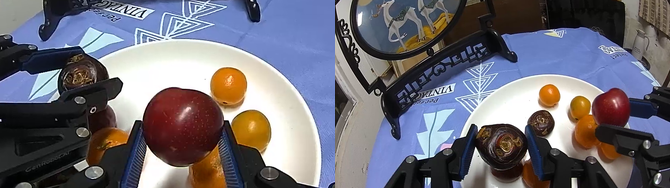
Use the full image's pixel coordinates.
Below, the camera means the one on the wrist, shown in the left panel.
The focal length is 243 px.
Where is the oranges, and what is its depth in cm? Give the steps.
Position in the image: (228, 87)
Opposite edges: (228, 67), (228, 107)
Size in the image = 107 − 67 = 40 px
True size ≈ 3.8 cm
Distance from the camera = focal length × true size / size in the image = 243 × 3.8 / 40 = 23.1 cm
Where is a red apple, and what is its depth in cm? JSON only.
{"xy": [183, 126], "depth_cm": 9.9}
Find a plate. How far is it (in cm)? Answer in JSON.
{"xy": [280, 89], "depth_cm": 21.6}
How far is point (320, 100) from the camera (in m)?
0.230
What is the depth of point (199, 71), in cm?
27.0
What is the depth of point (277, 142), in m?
0.191
